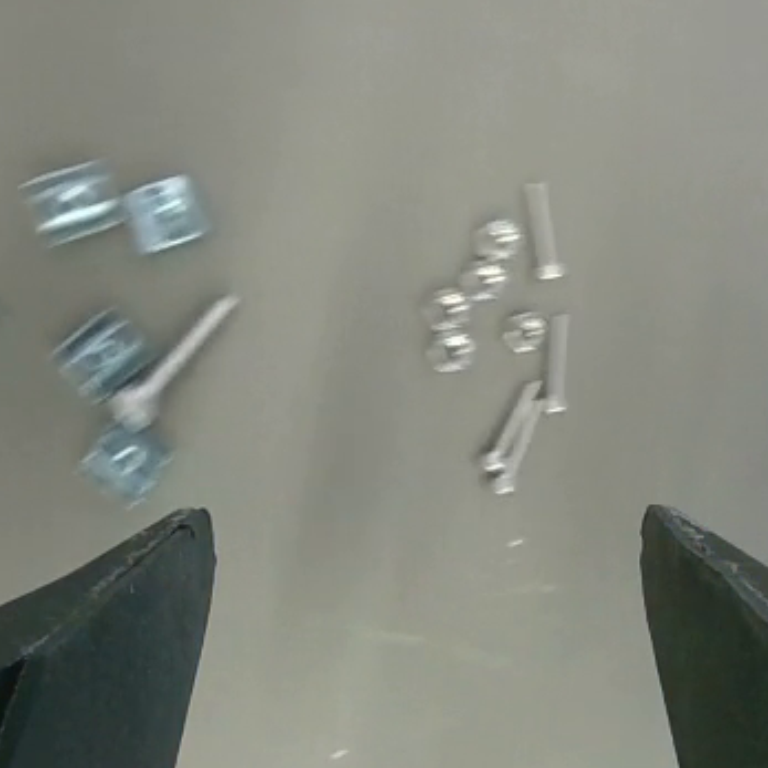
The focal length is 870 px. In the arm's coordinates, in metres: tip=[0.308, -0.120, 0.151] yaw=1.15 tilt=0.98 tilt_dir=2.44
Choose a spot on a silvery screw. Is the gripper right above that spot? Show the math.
Silvery screw: at (133, 403)
Going straight down, the gripper lands at: (269, 499)
Offset right in the picture ≈ -0.042 m
Offset up in the picture ≈ 0.030 m
Picture right, in the arm's axes = (cos(yaw), sin(yaw)) = (cos(1.15), sin(1.15)) = (0.408, 0.913)
Picture up, in the arm's axes = (-sin(yaw), cos(yaw)) = (-0.913, 0.408)
Move = offset right · picture right + offset up · picture up = -0.042 · (0.408, 0.913) + 0.030 · (-0.913, 0.408) = (-0.045, -0.026) m
Goal = tip + move = (0.308, -0.120) + (-0.045, -0.026) = (0.263, -0.146) m
Distance to move = √((-0.045)² + (-0.026)²) = 0.052 m
Lined up (within 0.02 m)? 0.052 ≥ 0.02, so no
